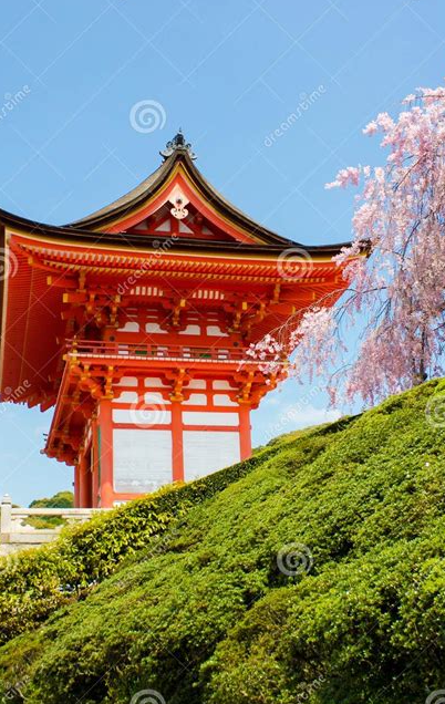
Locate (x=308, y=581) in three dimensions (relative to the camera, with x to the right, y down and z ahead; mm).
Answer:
(708, 1895, 7295)

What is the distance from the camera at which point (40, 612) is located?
41.7 feet

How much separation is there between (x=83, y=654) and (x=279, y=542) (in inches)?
87.4

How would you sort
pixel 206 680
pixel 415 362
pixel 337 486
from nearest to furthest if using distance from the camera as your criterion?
pixel 206 680, pixel 337 486, pixel 415 362

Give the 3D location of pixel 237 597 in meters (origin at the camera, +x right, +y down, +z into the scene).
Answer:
(0.13, 2.19, 7.90)

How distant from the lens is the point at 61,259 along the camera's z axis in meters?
18.8

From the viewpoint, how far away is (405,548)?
21.5ft

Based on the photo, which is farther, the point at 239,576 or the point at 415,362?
the point at 415,362

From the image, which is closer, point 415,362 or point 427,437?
point 427,437

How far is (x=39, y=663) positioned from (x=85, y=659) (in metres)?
1.01

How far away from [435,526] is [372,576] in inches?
23.6

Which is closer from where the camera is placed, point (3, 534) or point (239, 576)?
point (239, 576)

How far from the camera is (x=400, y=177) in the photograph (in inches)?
574

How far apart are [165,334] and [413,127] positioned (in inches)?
332

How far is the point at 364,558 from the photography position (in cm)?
693

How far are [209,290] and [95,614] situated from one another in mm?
11695

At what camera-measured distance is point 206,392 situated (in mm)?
20314

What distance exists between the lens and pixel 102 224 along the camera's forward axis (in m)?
20.0

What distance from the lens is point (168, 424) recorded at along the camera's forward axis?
19.7m

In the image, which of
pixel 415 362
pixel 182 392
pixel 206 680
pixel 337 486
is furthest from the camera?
pixel 182 392

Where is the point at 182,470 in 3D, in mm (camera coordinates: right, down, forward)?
(-878, 2584, 19193)

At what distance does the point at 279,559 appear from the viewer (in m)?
8.04

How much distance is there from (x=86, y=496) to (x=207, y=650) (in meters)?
17.8
